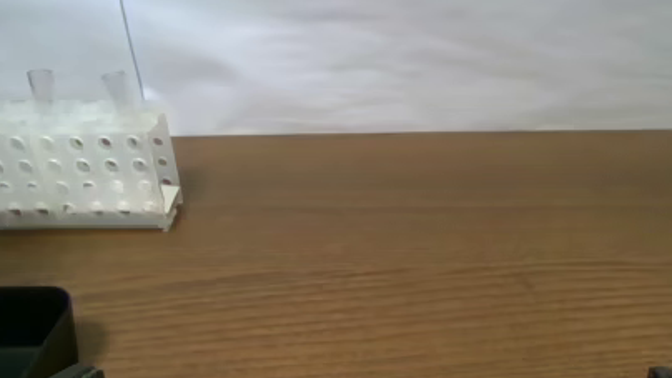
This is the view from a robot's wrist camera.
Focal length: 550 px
From the viewpoint of this photo, the rack at pixel (54, 174) is 445 mm away.
The distance between the lens and the tabletop at pixel (511, 260) is 410 mm.
By my estimate, the surface at (632, 328) is 338 mm from the camera.
Straight-line distance, the tabletop at pixel (511, 260) to the rack at pixel (54, 174): 365 mm.
